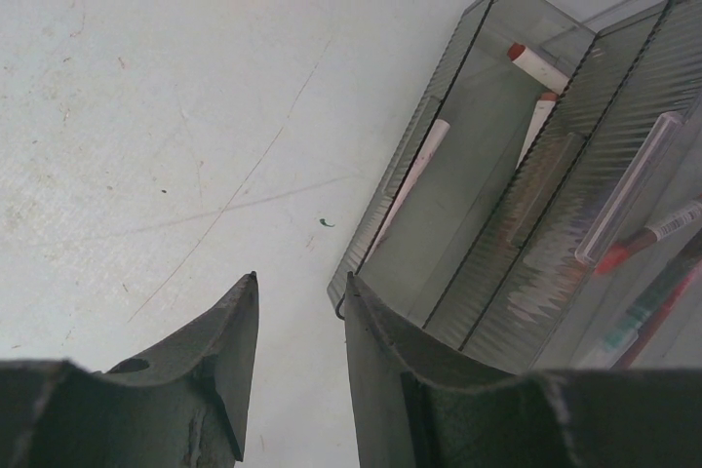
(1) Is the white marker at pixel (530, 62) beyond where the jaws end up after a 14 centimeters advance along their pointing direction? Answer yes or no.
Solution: Yes
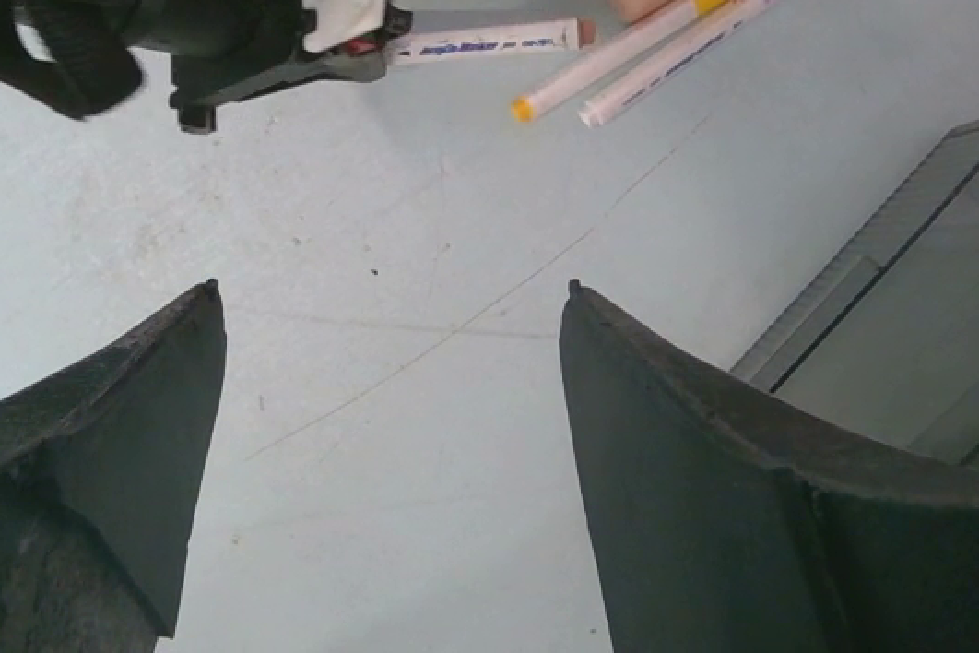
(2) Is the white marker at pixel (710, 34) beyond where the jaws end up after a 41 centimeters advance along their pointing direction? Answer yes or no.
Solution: No
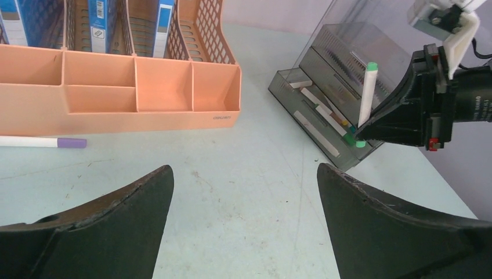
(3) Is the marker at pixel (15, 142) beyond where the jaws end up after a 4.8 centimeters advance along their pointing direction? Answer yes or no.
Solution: Yes
